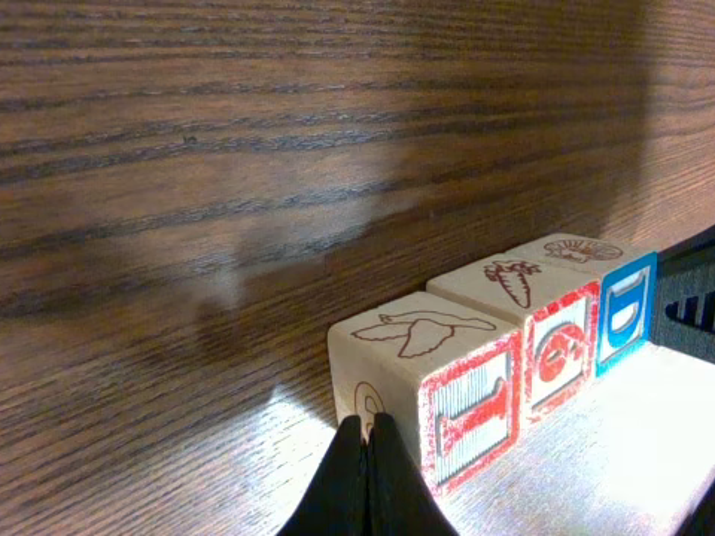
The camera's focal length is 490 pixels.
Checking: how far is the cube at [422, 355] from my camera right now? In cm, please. 9.4 centimetres.
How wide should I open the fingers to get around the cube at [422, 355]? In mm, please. About 41 millimetres.
